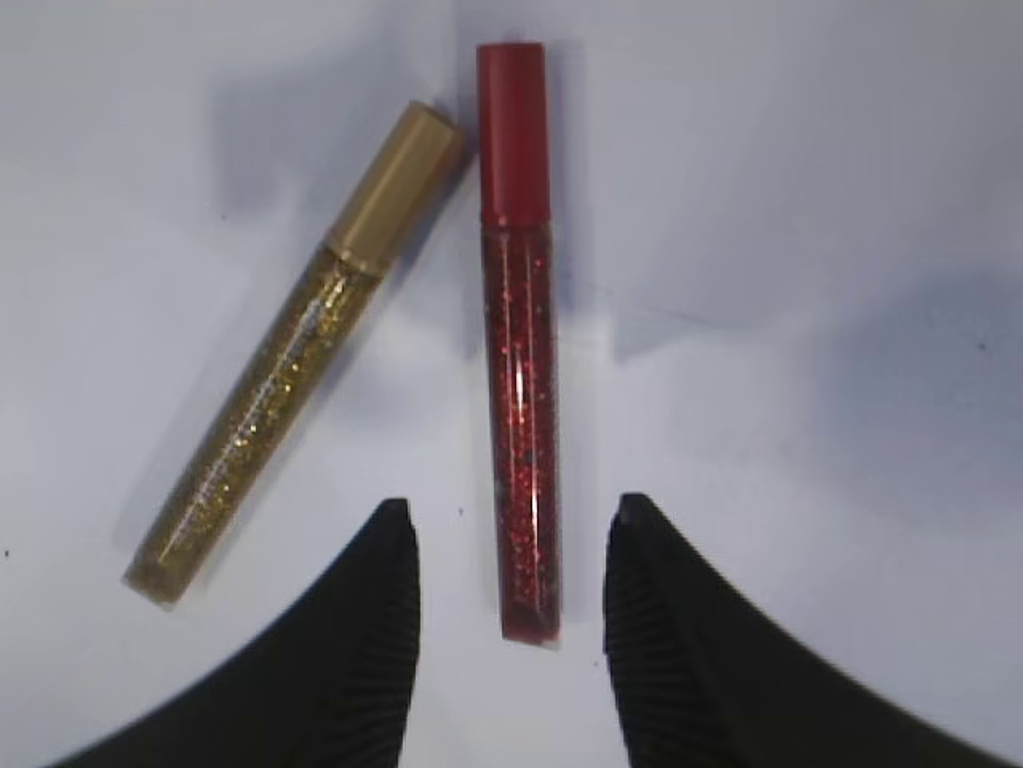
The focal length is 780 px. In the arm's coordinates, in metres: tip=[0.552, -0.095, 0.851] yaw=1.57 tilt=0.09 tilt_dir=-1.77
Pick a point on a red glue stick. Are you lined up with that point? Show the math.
Red glue stick: pixel (521, 370)
Where the gripper would land: (523, 392)
Error right in the image ~ 0.000 m
Error up in the image ~ 0.005 m
Image right, in the arm's axes = (cos(yaw), sin(yaw)) = (cos(1.57), sin(1.57)) = (0.001, 1.000)
Image up, in the arm's axes = (-sin(yaw), cos(yaw)) = (-1.000, 0.001)
Move = error right * image right + error up * image up = 0.000 * (0.001, 1.000) + 0.005 * (-1.000, 0.001) = (-0.005, 0.000) m
New position = tip + move = (0.552, -0.095) + (-0.005, 0.000) = (0.547, -0.095) m
Distance to move = sqrt((-0.005)**2 + 0.000**2) = 0.005 m
Lined up (within 0.02 m)? 0.005 < 0.02, so yes
